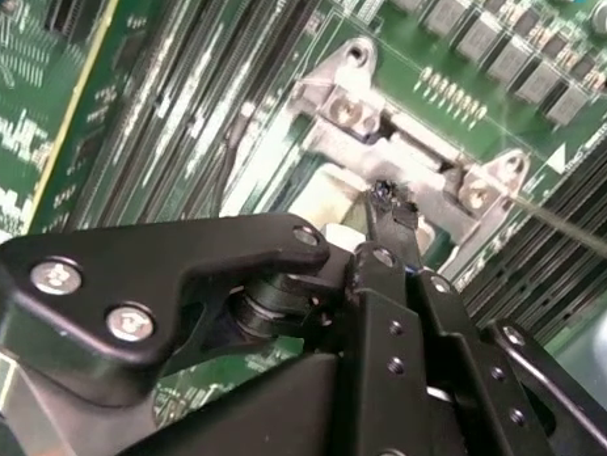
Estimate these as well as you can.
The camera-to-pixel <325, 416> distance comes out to 2.9 in.
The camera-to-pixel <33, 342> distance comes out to 2.6 in.
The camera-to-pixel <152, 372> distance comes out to 2.7 in.
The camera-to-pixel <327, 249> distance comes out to 4.5 in.
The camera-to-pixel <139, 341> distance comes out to 2.7 in.
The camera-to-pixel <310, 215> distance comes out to 6.1 in.
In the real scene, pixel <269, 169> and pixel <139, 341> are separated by 3.7 in, point to point.
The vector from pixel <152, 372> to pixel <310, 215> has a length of 3.6 in.
